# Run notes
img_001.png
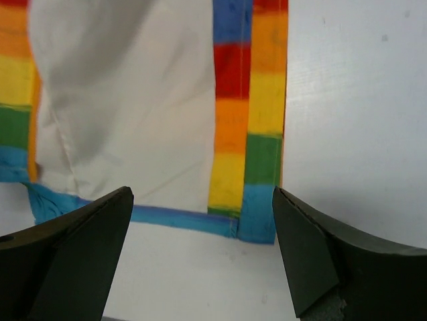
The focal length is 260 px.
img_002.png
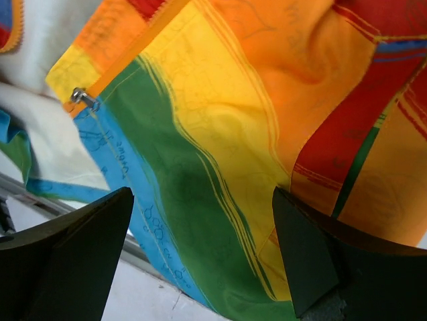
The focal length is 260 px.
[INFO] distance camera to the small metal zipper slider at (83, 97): 8.0 inches
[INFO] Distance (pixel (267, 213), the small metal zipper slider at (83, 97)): 6.4 inches
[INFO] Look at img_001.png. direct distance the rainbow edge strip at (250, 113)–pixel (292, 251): 6.8 inches
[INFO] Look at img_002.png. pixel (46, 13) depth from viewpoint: 7.3 inches
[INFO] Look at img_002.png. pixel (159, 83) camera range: 6.8 inches
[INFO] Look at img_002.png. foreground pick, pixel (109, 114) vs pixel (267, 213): pixel (267, 213)
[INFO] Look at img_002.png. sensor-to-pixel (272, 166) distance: 5.9 inches
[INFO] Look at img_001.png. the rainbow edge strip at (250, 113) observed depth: 10.4 inches
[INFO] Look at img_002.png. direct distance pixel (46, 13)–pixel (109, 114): 3.2 inches
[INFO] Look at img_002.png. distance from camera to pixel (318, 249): 3.4 inches
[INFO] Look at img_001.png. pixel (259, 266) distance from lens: 10.8 inches
